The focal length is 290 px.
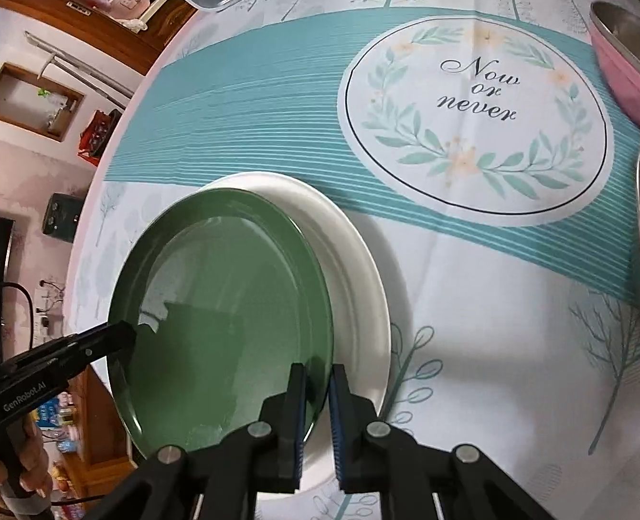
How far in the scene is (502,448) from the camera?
10.7 cm

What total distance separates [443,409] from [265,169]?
19.7cm

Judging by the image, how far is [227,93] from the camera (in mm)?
260

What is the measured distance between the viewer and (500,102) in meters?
0.14

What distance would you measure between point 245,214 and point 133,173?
277mm

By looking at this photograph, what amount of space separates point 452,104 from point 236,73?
23.0 centimetres

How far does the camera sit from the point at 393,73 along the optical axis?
182 mm

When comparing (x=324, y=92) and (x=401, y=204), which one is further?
(x=324, y=92)

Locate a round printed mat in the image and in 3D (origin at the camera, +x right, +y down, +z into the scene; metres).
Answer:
(474,120), at (0.096, -0.092, 0.151)

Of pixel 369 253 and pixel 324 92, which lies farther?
pixel 324 92

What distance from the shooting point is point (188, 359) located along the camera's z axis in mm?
159

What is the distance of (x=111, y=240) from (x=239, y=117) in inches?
9.04

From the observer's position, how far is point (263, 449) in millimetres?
68

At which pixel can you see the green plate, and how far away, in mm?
[218, 321], 156 mm

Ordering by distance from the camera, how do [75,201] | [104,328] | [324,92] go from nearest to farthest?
1. [104,328]
2. [324,92]
3. [75,201]

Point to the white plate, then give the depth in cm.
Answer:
[357,259], 15.2 cm

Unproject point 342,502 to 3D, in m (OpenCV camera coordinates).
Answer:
(0.015, 0.148, 0.134)

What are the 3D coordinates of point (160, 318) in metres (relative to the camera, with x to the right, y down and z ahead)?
(-0.108, 0.037, 0.174)

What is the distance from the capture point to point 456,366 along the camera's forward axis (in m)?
0.13

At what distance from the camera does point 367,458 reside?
0.215 feet
